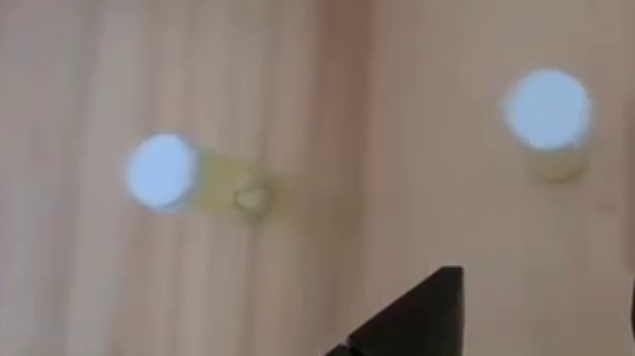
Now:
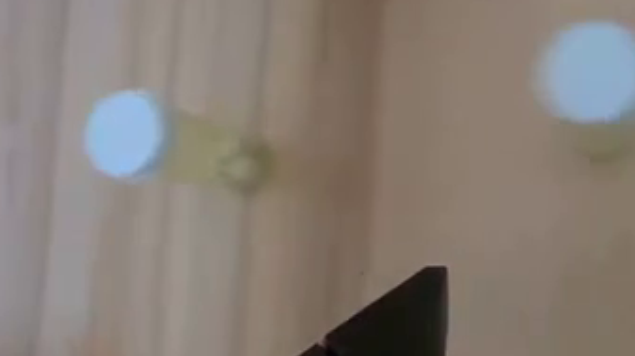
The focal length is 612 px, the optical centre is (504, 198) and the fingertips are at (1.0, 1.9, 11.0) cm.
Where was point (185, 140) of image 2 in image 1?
[210, 175]
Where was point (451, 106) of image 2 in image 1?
[432, 141]
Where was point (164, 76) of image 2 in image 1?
[182, 122]
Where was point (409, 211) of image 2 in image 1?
[399, 234]
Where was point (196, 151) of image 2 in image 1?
[218, 185]
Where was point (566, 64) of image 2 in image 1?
[527, 102]
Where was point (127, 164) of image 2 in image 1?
[164, 196]
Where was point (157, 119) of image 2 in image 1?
[191, 157]
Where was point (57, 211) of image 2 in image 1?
[83, 243]
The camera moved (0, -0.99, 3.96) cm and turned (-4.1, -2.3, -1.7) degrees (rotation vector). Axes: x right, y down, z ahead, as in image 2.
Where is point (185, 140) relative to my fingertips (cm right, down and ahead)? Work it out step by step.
Same point in image 1: (210, 175)
Lens distortion: small
With the camera's turn undone = (210, 175) rotated by (4.1, 2.3, 1.7) degrees = (240, 124)
Parallax in x = 240 - 185 = 55 px
Pixels from centre = 240 - 504 = -264 px
Depth = (focal length · move right - pixels from centre · move ahead) / parallax = (612 · 0 - (-264) · 3.96) / 55 = (0 - (-1045.44)) / 55 = 1045.44 / 55 = 19.0 cm
Right of the camera = (x - centre x) · depth / focal length = (185 - 504) · 19.0 / 612 = -9.9 cm
Down from the camera = (y - centre y) · depth / focal length = (140 - 198) · 19.0 / 612 = -1.8 cm
From the fingertips = (right, down, depth) - fingertips = (-9.9, -1.8, 19.0) - (1.0, 1.9, 11.0) = (-10.9, -3.7, 8.0) cm
Between the fingers? no
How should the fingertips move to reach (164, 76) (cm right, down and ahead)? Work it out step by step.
Same point in image 1: (182, 122)
Lens distortion: small
With the camera's turn undone = (182, 122) rotated by (4.1, 2.3, 1.7) degrees = (212, 70)
Parallax in x = 212 - 164 = 48 px
Pixels from centre = 212 - 504 = -292 px
Depth = (focal length · move right - pixels from centre · move ahead) / parallax = (612 · 0 - (-292) · 3.96) / 48 = (0 - (-1156.32)) / 48 = 1156.32 / 48 = 24.1 cm
Right of the camera = (x - centre x) · depth / focal length = (164 - 504) · 24.1 / 612 = -13.4 cm
Down from the camera = (y - centre y) · depth / focal length = (76 - 198) · 24.1 / 612 = -4.8 cm
From the fingertips = (right, down, depth) - fingertips = (-13.4, -4.8, 24.1) - (1.0, 1.9, 11.0) = (-14.4, -6.7, 13.1) cm
Between the fingers? no
